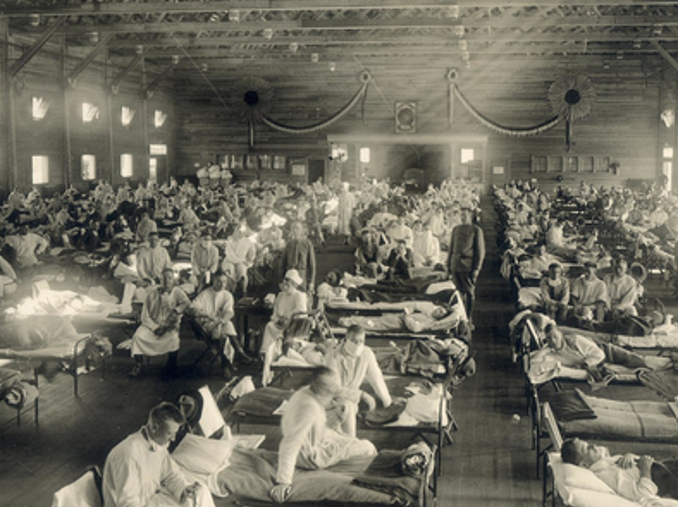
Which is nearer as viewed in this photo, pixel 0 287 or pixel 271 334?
pixel 271 334

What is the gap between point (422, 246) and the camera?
13.4 m

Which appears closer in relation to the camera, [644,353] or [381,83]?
[644,353]

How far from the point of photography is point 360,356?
20.4 ft

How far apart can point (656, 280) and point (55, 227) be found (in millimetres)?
12299

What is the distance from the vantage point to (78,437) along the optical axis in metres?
6.88

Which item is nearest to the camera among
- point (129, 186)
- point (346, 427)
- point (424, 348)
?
point (346, 427)

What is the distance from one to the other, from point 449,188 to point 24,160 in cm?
1301

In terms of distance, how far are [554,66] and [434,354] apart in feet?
86.6

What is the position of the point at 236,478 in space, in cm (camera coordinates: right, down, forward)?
(-64, 142, 495)

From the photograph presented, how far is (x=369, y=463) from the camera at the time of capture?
5.29 m

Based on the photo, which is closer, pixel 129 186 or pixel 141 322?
pixel 141 322

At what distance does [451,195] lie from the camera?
888 inches

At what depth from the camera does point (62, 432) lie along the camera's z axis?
7008mm

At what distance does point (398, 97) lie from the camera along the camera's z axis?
1294 inches

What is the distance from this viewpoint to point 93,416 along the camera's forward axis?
7409mm

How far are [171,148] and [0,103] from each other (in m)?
11.8

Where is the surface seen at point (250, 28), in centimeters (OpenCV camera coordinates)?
(-250, -639, 2240)

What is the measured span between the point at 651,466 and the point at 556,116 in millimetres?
27980

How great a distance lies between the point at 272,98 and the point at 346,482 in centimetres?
3015

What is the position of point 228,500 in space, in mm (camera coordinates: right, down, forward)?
(-750, 1680, 5345)

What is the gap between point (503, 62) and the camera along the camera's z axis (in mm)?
31764

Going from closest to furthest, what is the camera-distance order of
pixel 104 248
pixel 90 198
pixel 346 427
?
pixel 346 427, pixel 104 248, pixel 90 198
